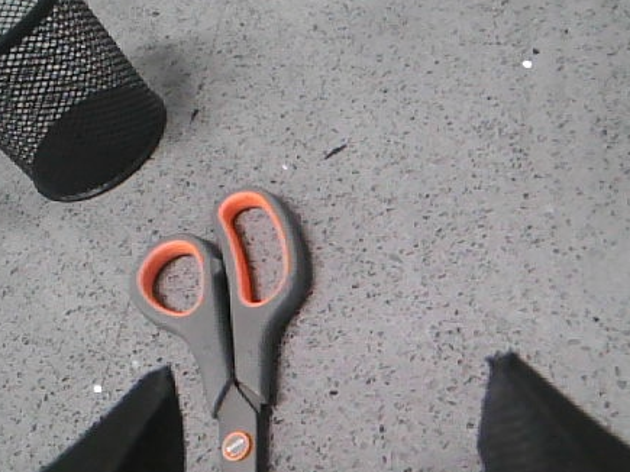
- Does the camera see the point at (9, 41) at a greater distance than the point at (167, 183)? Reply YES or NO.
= NO
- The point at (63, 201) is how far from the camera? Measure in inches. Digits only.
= 15.0
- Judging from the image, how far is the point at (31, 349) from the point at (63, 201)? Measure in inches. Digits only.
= 3.4
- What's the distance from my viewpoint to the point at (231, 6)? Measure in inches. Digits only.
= 17.1
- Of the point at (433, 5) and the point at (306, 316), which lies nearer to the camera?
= point at (306, 316)
